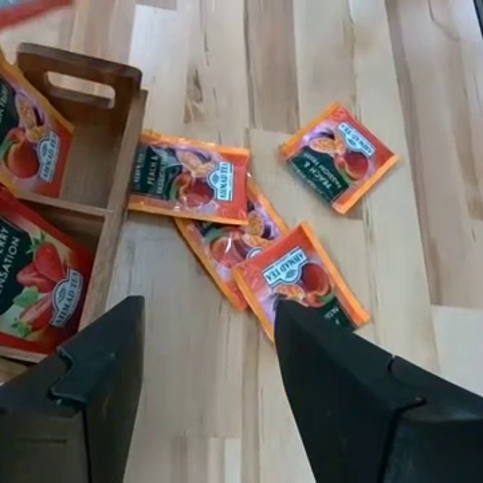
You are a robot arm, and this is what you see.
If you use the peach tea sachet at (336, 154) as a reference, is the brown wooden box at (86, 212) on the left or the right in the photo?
Left
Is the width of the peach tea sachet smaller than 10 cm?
Yes
